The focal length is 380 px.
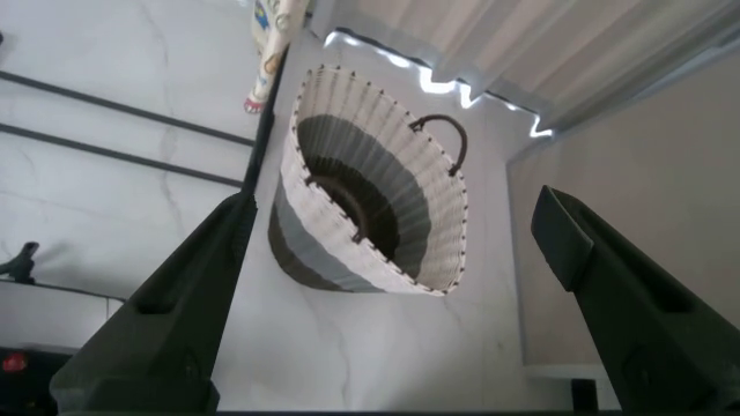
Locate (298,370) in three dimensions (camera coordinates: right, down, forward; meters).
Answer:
(-0.179, 0.425, 0.981)

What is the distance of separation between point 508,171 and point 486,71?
40.9 cm

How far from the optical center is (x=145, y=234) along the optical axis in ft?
3.111

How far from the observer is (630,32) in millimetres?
1289

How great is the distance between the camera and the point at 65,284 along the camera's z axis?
849 millimetres

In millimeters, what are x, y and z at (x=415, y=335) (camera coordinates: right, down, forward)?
(145, 384, 1130)

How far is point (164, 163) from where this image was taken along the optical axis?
40.31 inches

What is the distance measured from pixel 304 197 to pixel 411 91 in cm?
91.8

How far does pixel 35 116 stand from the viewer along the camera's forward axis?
947 millimetres

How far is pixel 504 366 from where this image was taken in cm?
120.9

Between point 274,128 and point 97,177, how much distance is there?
1.602 ft

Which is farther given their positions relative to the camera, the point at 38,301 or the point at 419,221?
the point at 419,221

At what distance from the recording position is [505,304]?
50.78 inches

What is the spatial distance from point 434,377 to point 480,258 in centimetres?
43.3

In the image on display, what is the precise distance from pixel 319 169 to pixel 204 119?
390 millimetres

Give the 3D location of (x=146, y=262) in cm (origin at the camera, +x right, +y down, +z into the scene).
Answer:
(-55.0, 13.6, 92.9)

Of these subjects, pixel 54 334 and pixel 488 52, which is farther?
pixel 488 52

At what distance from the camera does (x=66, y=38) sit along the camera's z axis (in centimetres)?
104.3

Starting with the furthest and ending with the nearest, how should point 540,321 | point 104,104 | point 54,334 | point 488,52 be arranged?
point 488,52 → point 540,321 → point 104,104 → point 54,334

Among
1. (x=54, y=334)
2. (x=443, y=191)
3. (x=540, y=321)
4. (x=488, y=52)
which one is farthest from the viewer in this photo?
(x=488, y=52)

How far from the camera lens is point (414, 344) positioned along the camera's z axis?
111.9 cm

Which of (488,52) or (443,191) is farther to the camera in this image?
(488,52)

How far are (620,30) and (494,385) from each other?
1.273 m
